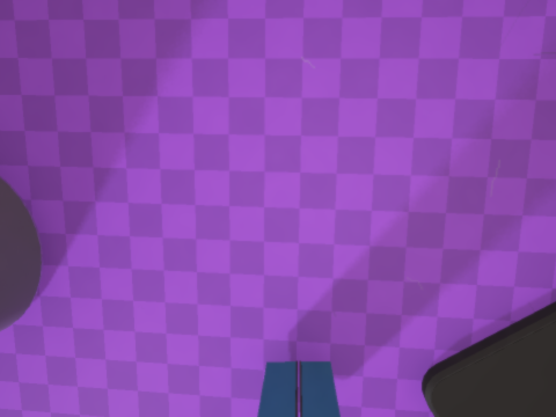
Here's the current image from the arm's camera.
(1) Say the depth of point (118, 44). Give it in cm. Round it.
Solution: I'd estimate 13 centimetres.
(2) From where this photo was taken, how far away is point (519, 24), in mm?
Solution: The depth is 113 millimetres.
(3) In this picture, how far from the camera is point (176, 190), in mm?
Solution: I'd estimate 138 millimetres.
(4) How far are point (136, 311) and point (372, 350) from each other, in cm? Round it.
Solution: Just about 9 centimetres.
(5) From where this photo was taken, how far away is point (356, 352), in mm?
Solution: Depth: 138 millimetres.
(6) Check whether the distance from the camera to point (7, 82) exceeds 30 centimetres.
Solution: no
